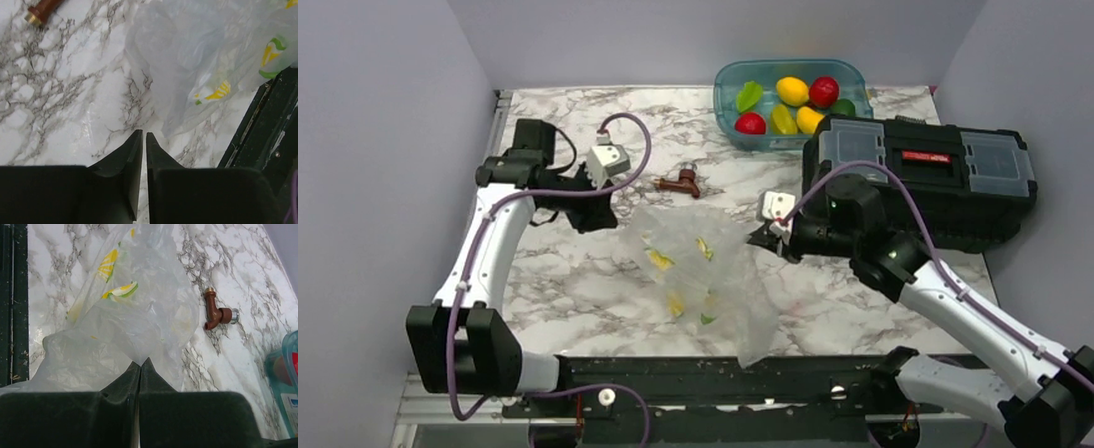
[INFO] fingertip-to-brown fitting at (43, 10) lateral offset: 15.0 centimetres left.
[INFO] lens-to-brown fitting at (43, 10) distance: 26.2 centimetres.
